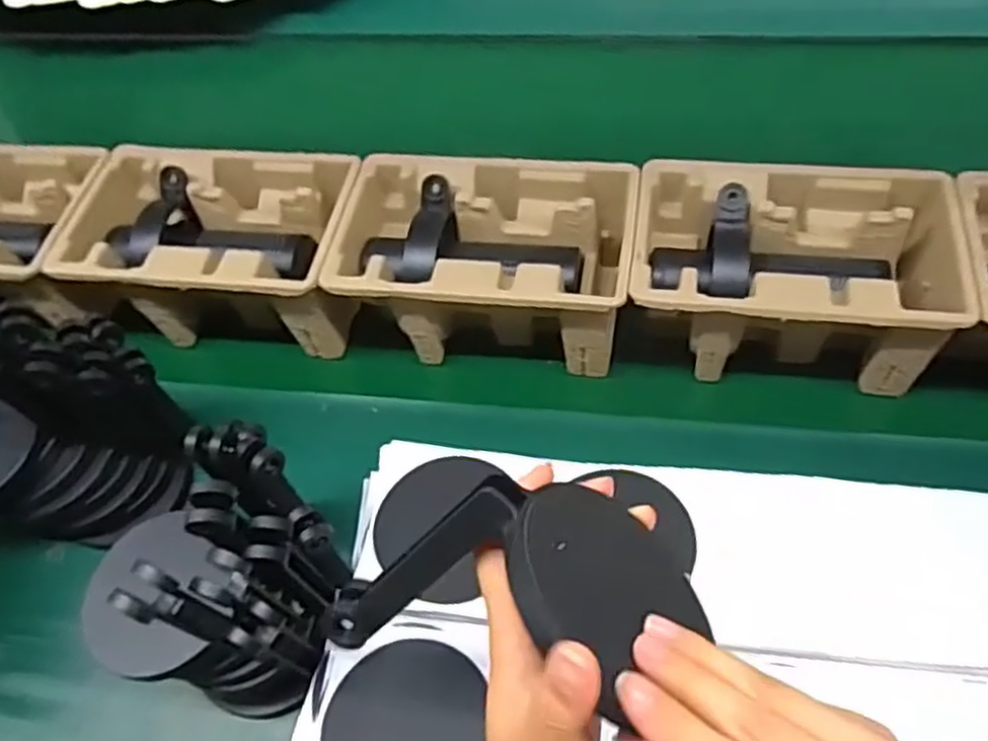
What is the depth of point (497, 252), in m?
0.556
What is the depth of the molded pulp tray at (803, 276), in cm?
57.4
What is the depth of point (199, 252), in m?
0.587
